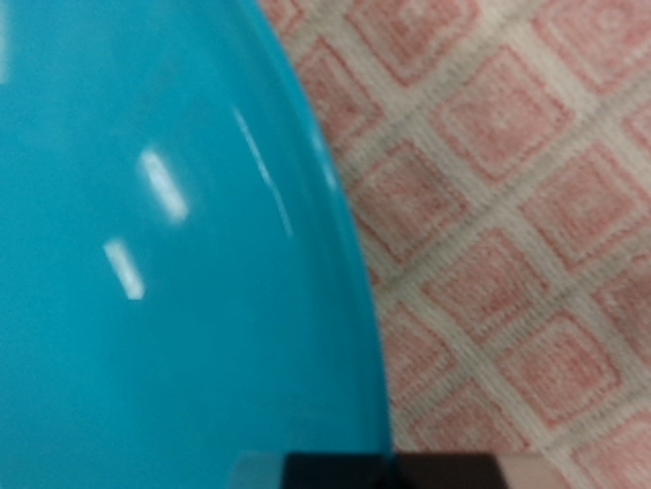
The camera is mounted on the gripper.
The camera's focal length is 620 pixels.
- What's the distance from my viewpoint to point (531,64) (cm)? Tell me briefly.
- From the lens, point (531,64) is about 10.4 cm away.
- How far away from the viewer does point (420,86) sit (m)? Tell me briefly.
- From where the picture was taken, point (420,86) is about 0.108 m away.
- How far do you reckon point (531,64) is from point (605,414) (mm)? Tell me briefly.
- From point (531,64) to point (605,414) it is 64 mm.
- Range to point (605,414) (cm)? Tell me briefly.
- The camera sees point (605,414) at a depth of 11.4 cm.
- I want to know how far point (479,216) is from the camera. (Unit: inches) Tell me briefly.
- Point (479,216) appears at a camera distance of 4.4 in.
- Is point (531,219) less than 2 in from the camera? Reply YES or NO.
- NO
